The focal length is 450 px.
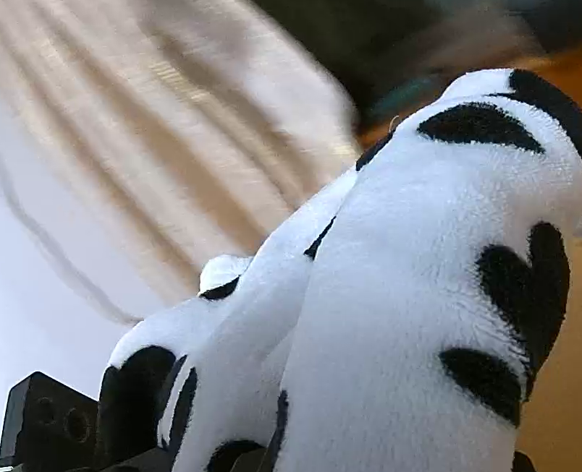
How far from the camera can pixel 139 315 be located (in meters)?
1.240

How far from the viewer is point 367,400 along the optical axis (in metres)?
0.081

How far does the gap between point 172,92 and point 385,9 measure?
1.126 feet

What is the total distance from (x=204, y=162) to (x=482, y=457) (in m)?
0.756

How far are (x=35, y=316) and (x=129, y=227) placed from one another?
0.425m

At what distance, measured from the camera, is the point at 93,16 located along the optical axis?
51.8 centimetres

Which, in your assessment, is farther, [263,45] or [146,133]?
[146,133]

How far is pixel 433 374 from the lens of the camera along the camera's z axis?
3.20 inches

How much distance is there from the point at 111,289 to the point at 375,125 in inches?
39.52

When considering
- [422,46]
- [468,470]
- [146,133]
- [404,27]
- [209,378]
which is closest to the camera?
[468,470]

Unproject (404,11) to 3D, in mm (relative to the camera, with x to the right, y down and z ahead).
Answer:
(152, -344, 596)

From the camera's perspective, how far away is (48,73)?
800 millimetres

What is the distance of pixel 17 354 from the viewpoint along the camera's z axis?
1084 millimetres

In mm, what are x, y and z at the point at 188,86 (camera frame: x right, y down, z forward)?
(-128, -180, 506)

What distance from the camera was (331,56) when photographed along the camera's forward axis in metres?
0.575

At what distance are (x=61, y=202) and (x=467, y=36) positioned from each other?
3.793ft

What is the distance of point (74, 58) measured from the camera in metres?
0.690

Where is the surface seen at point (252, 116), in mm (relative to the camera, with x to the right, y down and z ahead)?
(-50, -143, 522)

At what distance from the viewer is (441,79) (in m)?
0.431

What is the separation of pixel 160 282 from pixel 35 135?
613 mm

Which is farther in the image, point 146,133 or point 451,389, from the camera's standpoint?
point 146,133

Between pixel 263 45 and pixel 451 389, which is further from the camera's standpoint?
pixel 263 45

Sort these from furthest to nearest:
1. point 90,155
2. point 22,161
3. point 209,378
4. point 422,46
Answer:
point 22,161, point 90,155, point 422,46, point 209,378
